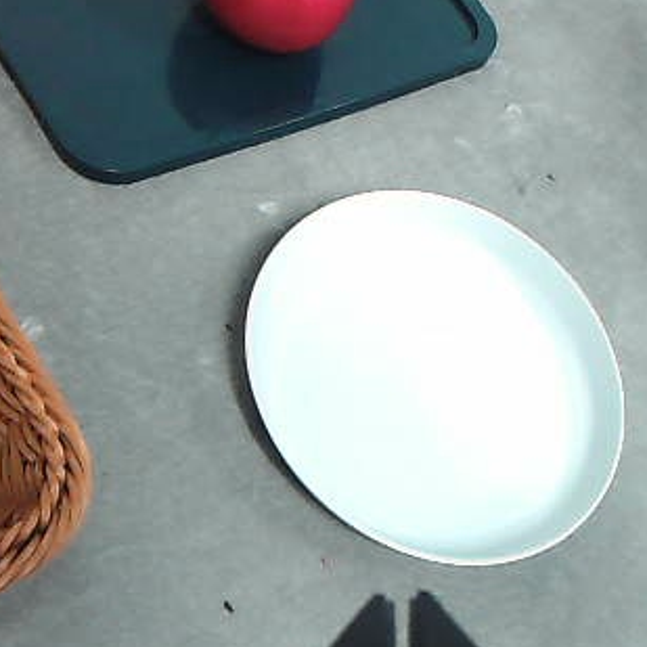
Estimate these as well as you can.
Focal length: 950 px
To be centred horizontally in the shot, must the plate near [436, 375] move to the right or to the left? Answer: Left
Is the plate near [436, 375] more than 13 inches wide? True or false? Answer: False
